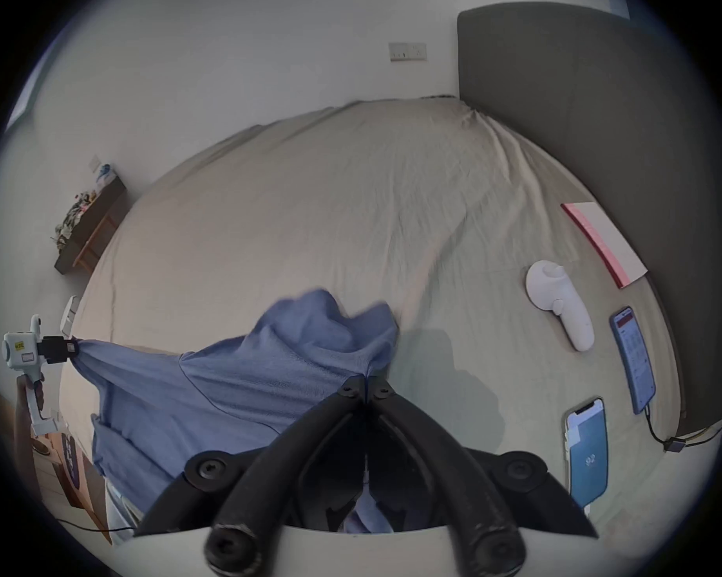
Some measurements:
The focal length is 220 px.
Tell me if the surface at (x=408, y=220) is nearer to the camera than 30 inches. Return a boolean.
True
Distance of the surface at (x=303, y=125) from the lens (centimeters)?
Looks like 72.5 centimeters.
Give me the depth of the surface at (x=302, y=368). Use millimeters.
About 216 millimeters.
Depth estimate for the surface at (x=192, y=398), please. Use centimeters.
Roughly 22.4 centimeters.
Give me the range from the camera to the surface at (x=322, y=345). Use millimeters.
The camera is 223 millimeters from the surface at (x=322, y=345).
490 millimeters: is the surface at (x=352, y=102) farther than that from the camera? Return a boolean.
True
